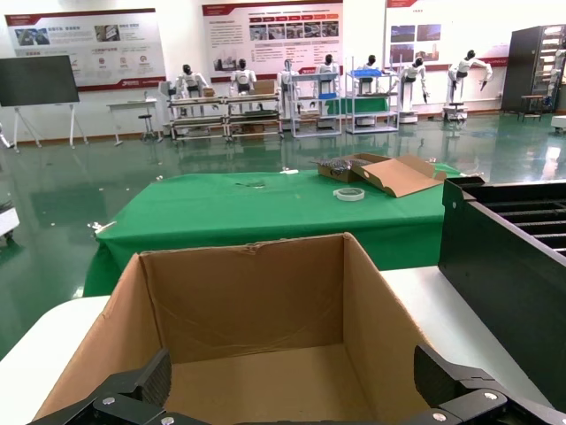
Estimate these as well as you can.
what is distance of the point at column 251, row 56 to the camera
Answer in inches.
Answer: 269.5
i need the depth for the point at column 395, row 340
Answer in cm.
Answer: 28.1
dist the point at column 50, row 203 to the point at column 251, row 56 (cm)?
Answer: 469.3
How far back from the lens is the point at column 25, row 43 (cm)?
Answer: 619.1
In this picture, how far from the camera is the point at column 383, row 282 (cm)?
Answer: 30.1
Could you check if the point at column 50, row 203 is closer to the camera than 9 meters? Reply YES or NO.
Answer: YES
